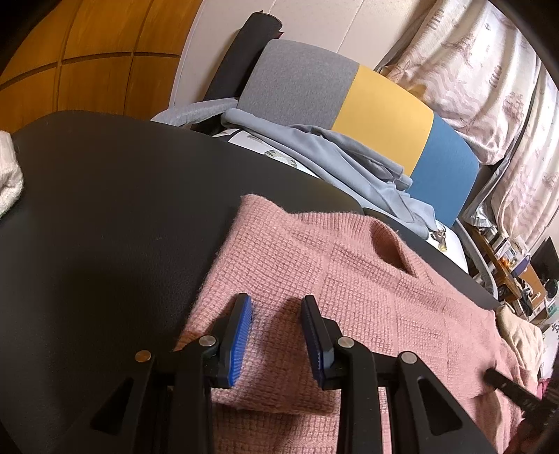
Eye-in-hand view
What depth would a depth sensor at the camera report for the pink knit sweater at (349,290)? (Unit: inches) 5.7
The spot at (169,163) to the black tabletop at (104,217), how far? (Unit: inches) 4.3
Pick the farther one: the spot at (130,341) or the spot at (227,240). spot at (227,240)
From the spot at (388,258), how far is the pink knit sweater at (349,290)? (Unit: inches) 3.2
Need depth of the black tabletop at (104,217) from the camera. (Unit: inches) 5.3
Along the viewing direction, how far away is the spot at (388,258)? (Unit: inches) 7.7
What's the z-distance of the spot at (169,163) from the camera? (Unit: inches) 8.4
